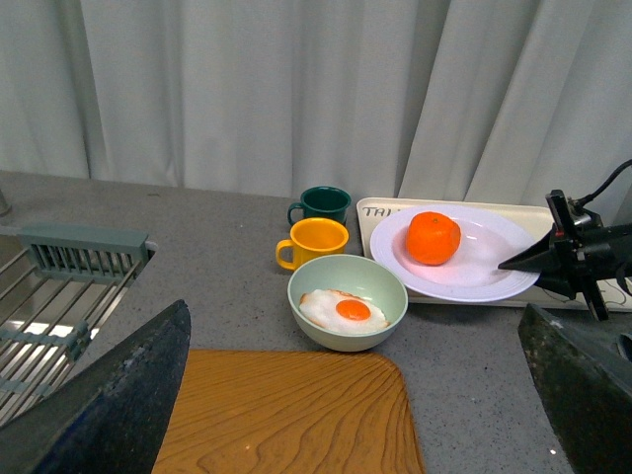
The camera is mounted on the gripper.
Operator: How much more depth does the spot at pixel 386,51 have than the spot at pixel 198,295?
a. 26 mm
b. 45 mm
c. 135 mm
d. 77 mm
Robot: d
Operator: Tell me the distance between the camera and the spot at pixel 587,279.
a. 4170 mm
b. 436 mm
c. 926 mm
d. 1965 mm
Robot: b
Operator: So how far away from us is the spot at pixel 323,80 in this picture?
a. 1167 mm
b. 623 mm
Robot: b
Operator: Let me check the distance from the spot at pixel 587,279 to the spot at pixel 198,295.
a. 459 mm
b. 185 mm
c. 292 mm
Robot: a
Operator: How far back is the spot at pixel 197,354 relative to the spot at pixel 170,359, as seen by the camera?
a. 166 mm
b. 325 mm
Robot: b
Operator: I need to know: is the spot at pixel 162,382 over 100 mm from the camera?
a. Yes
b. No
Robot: b
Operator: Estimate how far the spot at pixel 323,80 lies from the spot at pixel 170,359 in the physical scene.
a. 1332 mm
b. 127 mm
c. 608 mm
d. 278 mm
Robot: c
